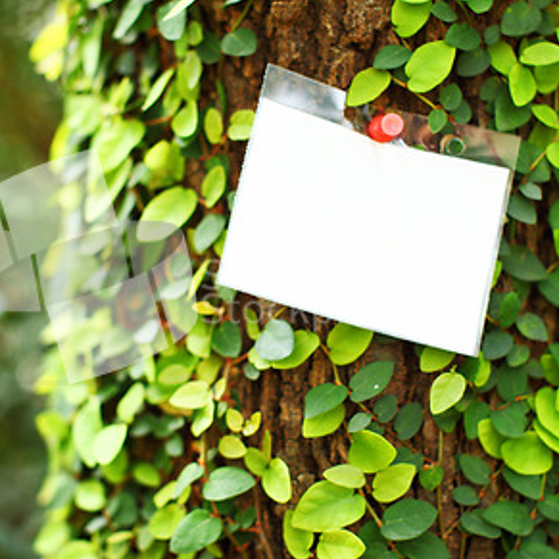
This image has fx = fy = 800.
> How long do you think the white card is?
about 9 centimetres
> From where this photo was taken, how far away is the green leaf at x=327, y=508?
about 27 centimetres
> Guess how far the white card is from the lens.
about 27 centimetres
